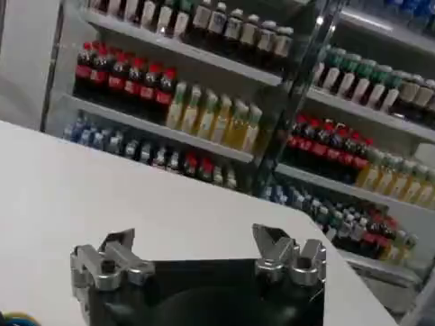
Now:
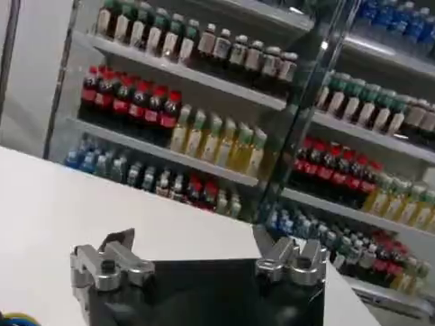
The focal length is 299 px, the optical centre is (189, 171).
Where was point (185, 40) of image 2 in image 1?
[180, 14]
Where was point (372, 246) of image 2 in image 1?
[363, 219]
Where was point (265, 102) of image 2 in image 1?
[260, 78]
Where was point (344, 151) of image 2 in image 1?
[338, 128]
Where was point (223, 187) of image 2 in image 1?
[219, 164]
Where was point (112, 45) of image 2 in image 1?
[106, 20]
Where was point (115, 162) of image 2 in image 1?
[112, 140]
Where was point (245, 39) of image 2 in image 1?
[240, 13]
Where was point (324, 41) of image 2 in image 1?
[320, 15]
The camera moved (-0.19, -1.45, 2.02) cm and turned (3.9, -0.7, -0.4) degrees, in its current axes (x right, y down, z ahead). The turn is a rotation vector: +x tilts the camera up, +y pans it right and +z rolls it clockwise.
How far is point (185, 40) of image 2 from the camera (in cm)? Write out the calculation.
Same point in image 1: (180, 14)
Lens distortion: small
With the camera's turn undone = (180, 14) rotated by (-3.9, 0.7, 0.4) degrees = (185, 39)
Disparity in y = 39 - 40 = -1 px, too small to triangulate
Depth ≈ 124.6 cm
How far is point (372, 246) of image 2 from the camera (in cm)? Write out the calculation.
Same point in image 1: (363, 219)
Lens distortion: small
With the camera's turn undone = (363, 219) rotated by (-3.9, 0.7, 0.4) degrees = (370, 242)
Disparity in y = 242 - 246 = -4 px, too small to triangulate
Depth ≈ 148.3 cm
